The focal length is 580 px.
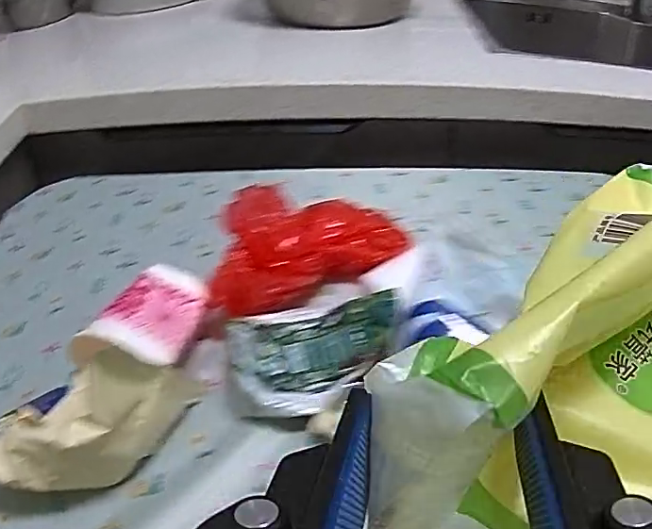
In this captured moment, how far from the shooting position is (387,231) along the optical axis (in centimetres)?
42.4

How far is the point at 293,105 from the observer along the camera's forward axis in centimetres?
59.6

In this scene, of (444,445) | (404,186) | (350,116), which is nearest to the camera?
(444,445)

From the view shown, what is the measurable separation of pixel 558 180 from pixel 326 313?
31.4 centimetres

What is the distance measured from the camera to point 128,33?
77.4cm

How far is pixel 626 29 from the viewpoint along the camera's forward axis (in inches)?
37.56

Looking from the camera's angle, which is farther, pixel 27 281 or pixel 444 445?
pixel 27 281

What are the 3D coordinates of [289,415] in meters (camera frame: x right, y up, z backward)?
(-0.023, -0.085, -0.324)

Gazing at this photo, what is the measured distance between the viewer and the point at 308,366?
0.35 m

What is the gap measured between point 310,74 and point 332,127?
64 millimetres

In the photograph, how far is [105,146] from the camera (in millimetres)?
624

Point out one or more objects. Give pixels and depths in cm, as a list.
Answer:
- cream paper bag (74,442): 26.3 cm
- green printed packet (314,357): 35.5 cm
- pink-and-white paper cup (154,315): 35.9 cm
- red wrapper (300,244): 38.5 cm

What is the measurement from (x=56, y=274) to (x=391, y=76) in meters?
0.39

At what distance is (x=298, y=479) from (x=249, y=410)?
0.27 metres

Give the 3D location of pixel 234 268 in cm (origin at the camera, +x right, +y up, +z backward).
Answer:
(-5.9, -0.2, -37.3)

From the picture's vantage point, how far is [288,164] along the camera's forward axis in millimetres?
638

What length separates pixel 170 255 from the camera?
1.580 ft

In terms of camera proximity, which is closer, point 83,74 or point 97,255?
point 97,255
